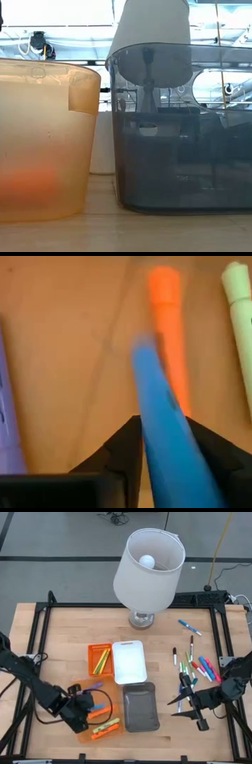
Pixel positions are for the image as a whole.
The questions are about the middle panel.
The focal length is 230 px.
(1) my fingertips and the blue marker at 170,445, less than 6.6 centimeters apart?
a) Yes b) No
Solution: a) Yes
